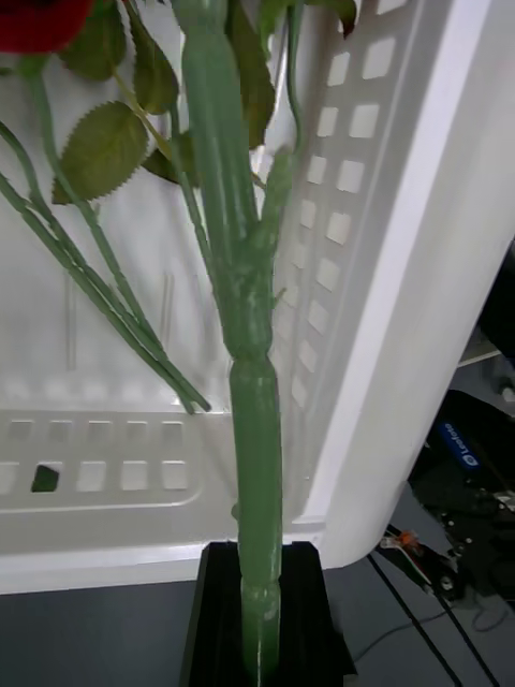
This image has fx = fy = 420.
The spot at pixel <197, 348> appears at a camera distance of 11.7 in.
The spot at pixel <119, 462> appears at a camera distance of 10.7 in.
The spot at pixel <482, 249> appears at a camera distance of 13.0 in.
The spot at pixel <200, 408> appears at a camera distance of 12.5 in.
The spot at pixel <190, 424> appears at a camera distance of 12.3 in.
